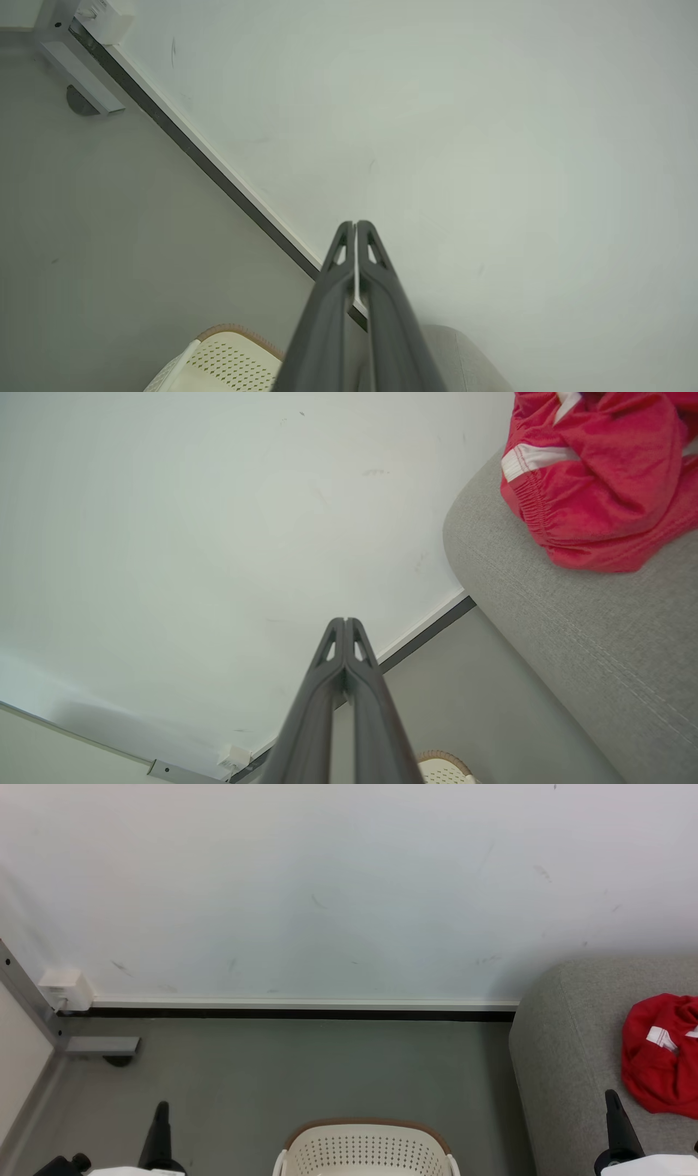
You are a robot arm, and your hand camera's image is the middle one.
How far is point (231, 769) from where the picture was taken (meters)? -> approximately 0.998 meters
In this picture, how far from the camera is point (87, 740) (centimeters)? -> approximately 71.8 centimeters
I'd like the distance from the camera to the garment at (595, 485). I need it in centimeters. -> approximately 16.7 centimeters
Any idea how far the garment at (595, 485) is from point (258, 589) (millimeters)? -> approximately 614 millimeters
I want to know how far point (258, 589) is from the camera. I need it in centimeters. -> approximately 64.8 centimeters
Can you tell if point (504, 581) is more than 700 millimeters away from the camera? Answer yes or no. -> no
